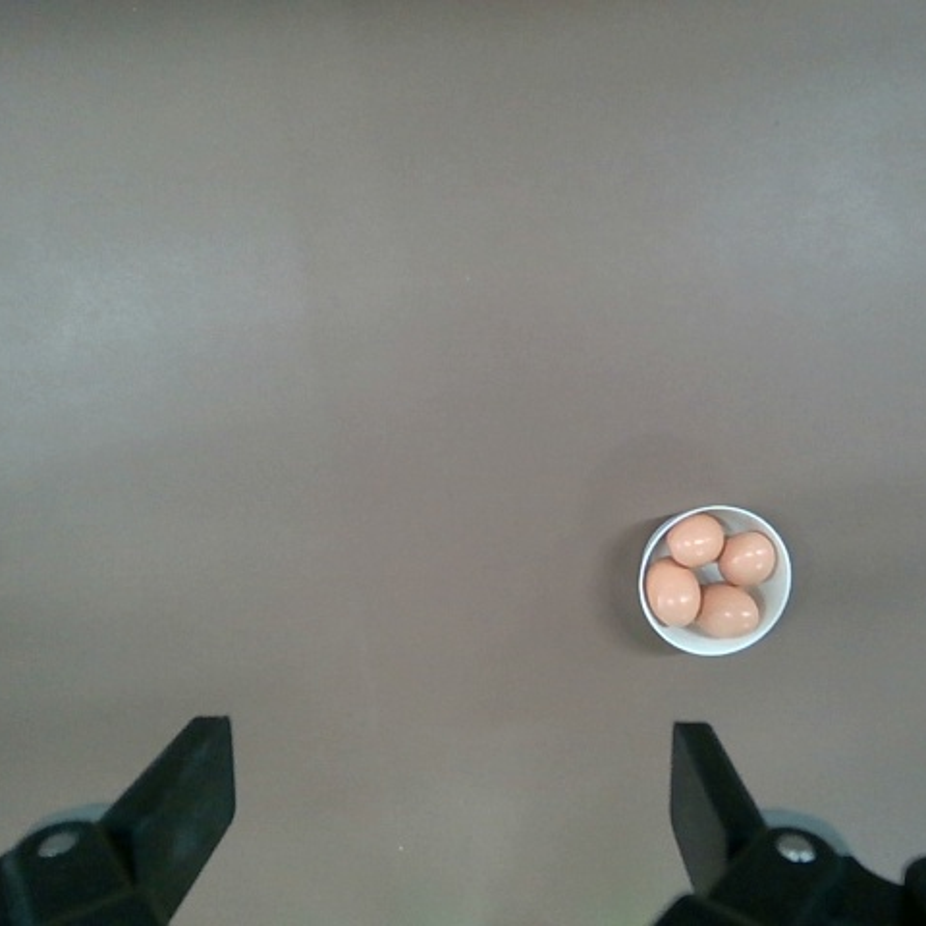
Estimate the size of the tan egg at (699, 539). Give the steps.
Real span ≈ 4.5 cm
Opposite edges: (669, 550), (722, 532)
Span in pixels = √((722 - 669)² + (550 - 532)²) = 56 px
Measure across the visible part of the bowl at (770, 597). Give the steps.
Real span ≈ 11.6 cm
Opposite edges: (714, 506), (714, 654)
Span in pixels = 654 - 506 = 148 px
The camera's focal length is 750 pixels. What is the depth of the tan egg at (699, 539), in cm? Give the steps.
Distance from the camera = focal length · real span / span in pixels = 750 · 4.5 / 56 = 60.3 cm
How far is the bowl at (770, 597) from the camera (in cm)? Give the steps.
Distance from the camera = focal length · real span / span in pixels = 750 · 11.6 / 148 = 58.8 cm
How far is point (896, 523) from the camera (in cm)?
61.9
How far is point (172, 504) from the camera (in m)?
0.596
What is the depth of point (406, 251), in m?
0.577
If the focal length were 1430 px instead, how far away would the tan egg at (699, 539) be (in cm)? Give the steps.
Distance from the camera = focal length · real span / span in pixels = 1430 · 4.5 / 56 = 114.9 cm
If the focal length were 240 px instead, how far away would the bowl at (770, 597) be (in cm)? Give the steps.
Distance from the camera = focal length · real span / span in pixels = 240 · 11.6 / 148 = 18.8 cm
